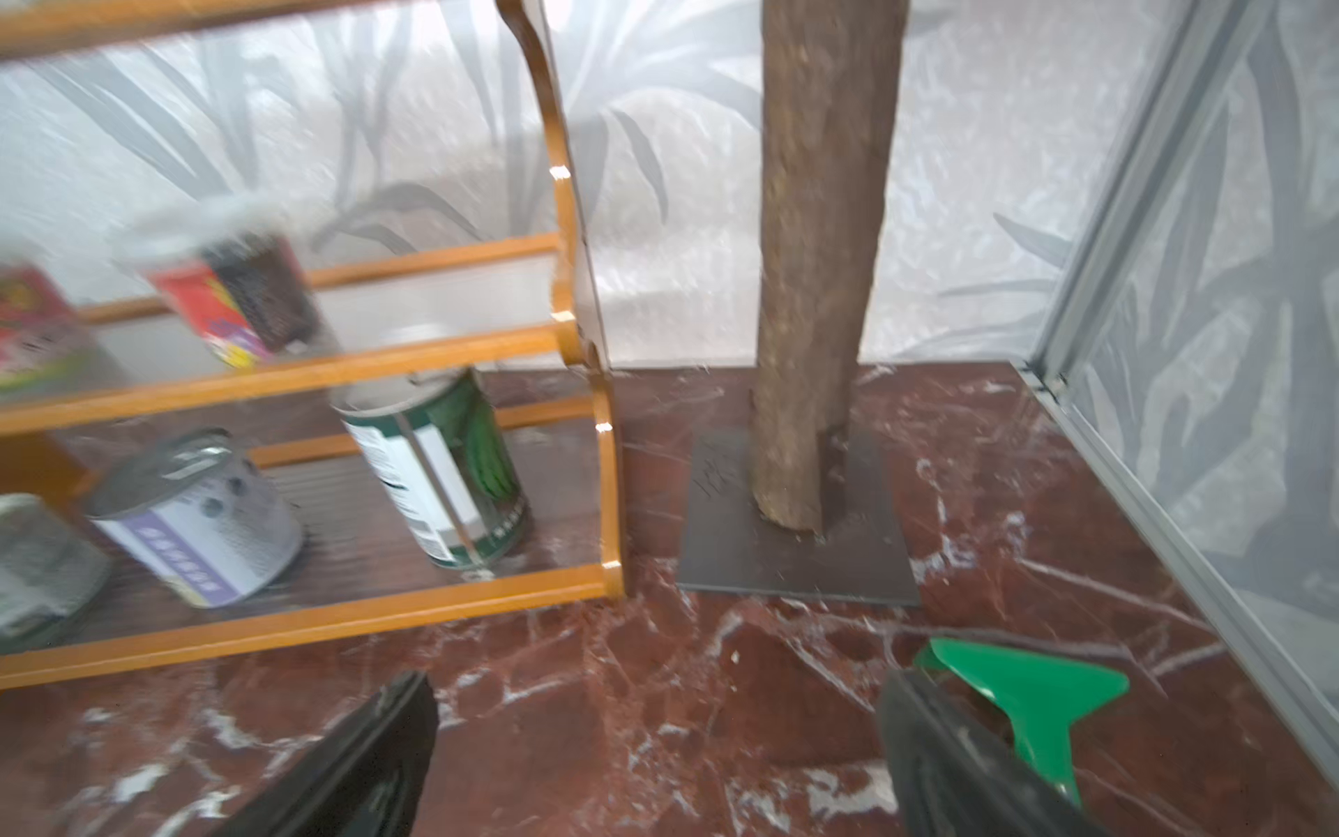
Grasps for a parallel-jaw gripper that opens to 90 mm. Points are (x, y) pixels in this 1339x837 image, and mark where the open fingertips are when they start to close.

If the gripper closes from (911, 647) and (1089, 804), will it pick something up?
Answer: Yes

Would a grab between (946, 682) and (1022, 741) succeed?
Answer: No

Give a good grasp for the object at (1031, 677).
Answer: [[959, 784], [1034, 648]]

